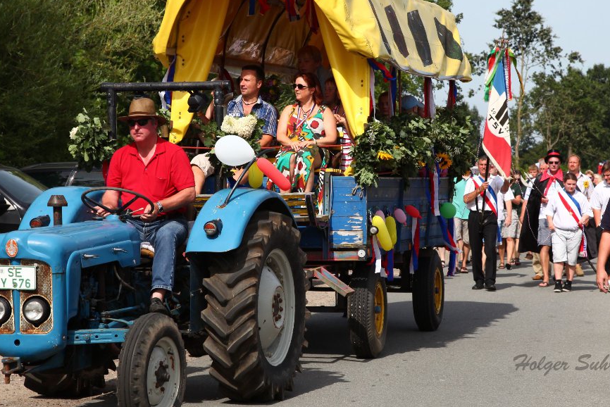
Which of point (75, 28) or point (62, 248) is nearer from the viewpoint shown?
point (62, 248)

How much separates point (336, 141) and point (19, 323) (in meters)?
4.37

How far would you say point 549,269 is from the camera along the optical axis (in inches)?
697

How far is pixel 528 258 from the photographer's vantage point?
2456 cm

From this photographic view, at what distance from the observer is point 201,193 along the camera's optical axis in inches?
405

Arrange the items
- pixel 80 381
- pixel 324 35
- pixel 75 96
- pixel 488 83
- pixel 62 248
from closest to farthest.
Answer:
pixel 62 248, pixel 80 381, pixel 324 35, pixel 488 83, pixel 75 96

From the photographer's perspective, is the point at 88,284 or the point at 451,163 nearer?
the point at 88,284

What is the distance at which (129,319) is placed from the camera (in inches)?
289

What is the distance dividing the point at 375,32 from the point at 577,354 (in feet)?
11.6

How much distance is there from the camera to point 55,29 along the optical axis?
23.1 metres

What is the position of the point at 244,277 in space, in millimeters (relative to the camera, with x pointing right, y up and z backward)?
(-412, -503, -7645)

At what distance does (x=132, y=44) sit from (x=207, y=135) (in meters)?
16.7

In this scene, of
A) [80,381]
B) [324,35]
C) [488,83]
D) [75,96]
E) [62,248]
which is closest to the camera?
[62,248]

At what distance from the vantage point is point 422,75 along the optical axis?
35.9 feet

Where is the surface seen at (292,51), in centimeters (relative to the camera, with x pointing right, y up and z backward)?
(-14, 178, -1328)

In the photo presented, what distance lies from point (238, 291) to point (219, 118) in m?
1.56

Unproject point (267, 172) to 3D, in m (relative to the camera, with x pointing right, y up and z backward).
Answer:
(-0.31, 0.25, -9.37)

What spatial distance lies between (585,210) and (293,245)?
980cm

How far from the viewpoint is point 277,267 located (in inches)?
332

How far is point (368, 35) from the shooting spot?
978 cm

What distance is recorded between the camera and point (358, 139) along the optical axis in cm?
994

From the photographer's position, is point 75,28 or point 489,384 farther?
point 75,28

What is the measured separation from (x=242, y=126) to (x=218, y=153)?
7.84 feet
